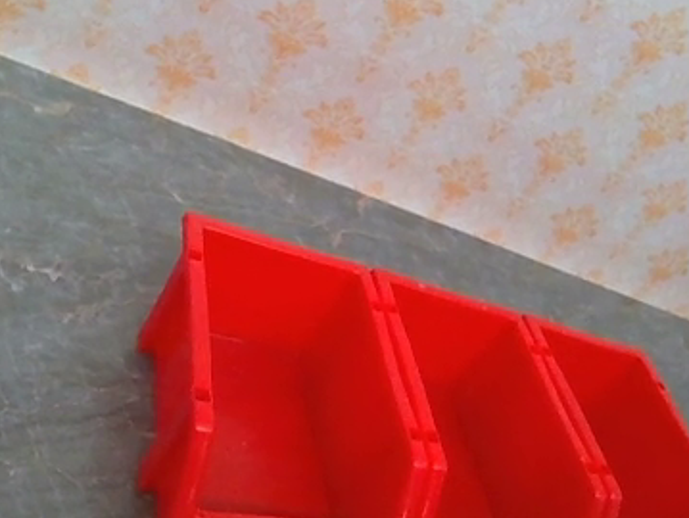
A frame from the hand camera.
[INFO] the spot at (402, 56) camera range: 653 mm.
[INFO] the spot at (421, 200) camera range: 739 mm.
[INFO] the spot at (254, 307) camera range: 448 mm.
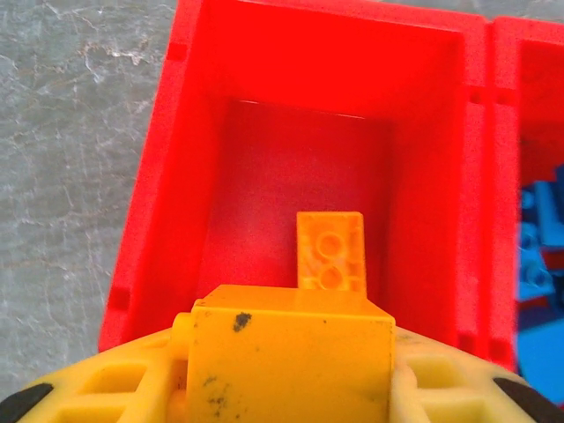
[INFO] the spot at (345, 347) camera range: 63 mm.
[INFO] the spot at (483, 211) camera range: 118 mm.
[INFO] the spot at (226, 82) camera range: 182 mm.
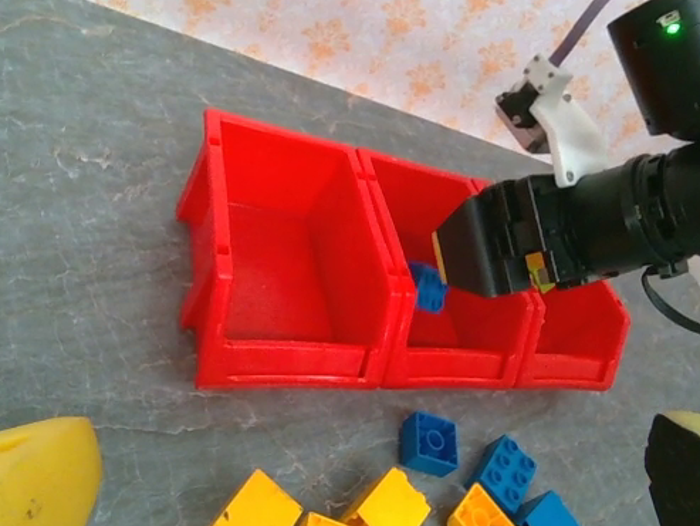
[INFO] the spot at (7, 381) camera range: 291 mm.
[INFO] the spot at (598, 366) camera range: 477 mm.
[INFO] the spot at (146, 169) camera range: 426 mm.
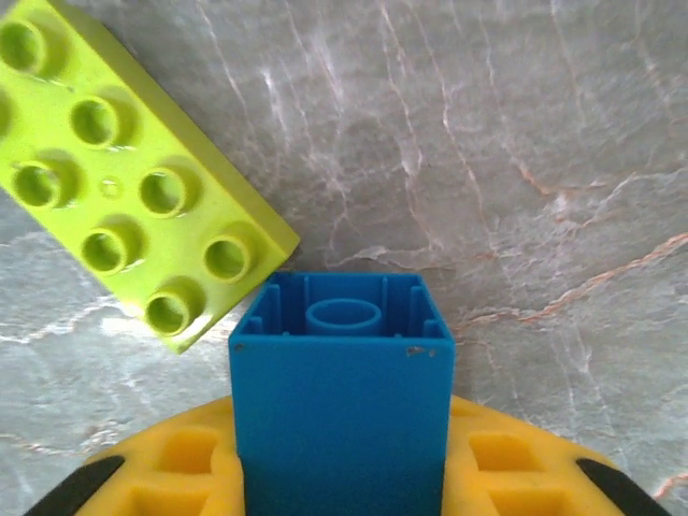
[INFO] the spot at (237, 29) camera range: 88 mm.
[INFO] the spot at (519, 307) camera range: 100 mm.
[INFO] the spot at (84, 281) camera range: 101 mm.
